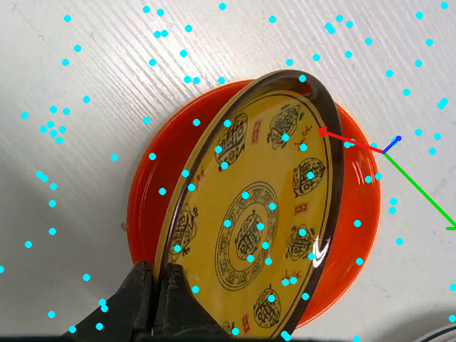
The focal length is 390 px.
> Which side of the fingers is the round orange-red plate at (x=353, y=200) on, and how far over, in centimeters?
11.5 right
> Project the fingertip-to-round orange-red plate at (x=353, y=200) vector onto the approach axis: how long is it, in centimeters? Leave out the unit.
8.5
